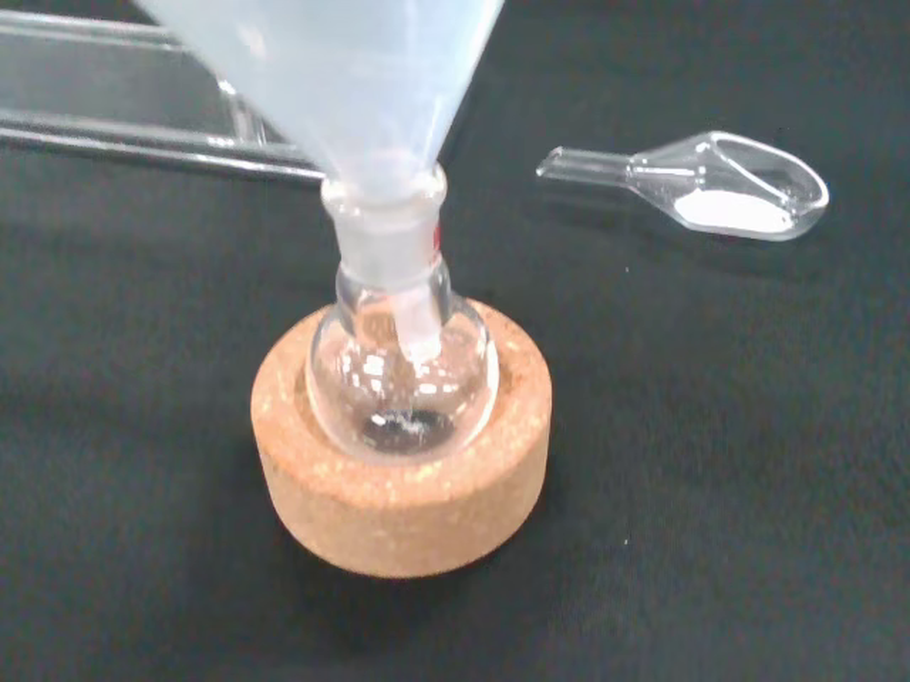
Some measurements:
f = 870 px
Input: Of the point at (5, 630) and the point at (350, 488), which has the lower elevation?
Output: The point at (5, 630)
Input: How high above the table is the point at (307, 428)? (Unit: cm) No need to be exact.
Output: 3 centimetres
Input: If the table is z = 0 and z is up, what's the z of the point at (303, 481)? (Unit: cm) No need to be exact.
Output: 3 centimetres
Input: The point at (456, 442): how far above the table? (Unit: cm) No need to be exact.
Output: 3 centimetres
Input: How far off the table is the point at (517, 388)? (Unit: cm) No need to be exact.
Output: 3 centimetres
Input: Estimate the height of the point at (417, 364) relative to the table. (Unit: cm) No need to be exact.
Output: 5 centimetres
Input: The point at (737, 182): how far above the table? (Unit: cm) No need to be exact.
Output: 2 centimetres
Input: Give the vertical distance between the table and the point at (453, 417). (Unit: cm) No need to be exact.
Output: 4 centimetres
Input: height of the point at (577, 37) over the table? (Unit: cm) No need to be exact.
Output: 0 centimetres
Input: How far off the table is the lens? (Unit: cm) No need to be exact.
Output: 19 centimetres
